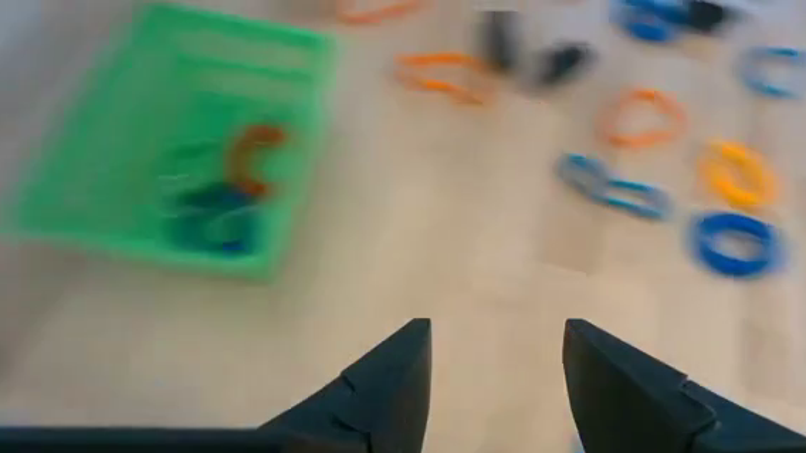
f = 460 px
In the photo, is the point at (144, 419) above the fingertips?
no

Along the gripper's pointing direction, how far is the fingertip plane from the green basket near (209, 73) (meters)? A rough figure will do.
0.22 meters

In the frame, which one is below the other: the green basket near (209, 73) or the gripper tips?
the gripper tips

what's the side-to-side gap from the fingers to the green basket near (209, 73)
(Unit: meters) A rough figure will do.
left by 0.17 meters

